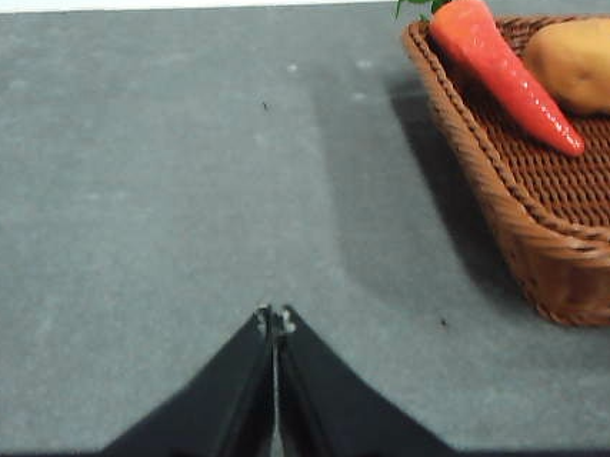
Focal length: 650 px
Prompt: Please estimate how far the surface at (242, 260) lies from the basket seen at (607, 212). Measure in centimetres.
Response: 20.2

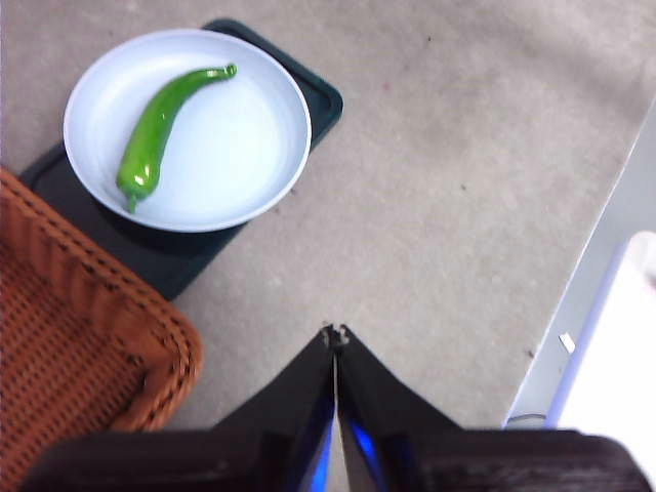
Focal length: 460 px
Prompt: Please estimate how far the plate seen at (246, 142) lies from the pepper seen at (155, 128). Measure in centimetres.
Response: 7.9

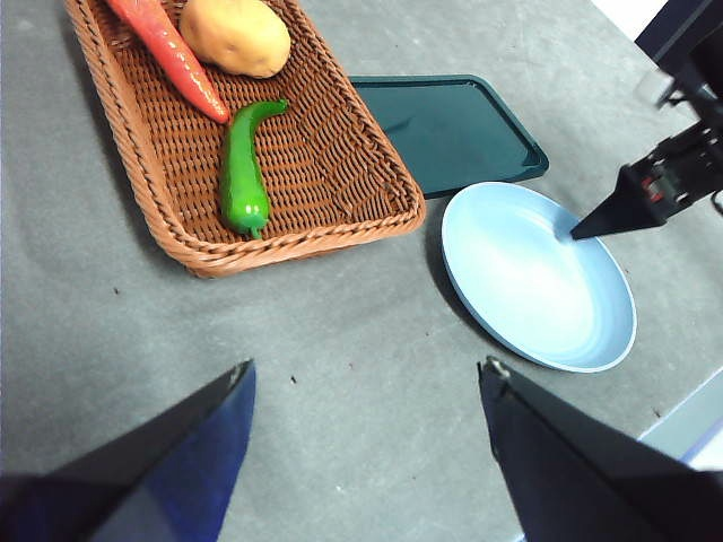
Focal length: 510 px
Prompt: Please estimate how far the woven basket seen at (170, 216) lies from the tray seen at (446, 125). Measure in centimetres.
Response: 35.9

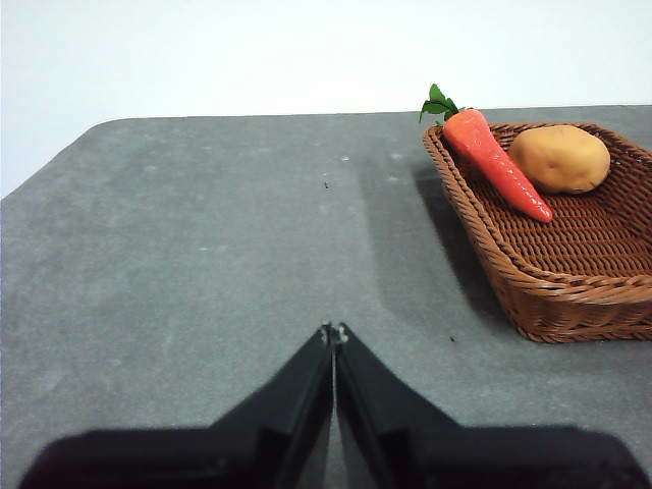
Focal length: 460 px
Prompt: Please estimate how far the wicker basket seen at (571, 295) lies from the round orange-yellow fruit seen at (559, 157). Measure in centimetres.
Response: 22.8

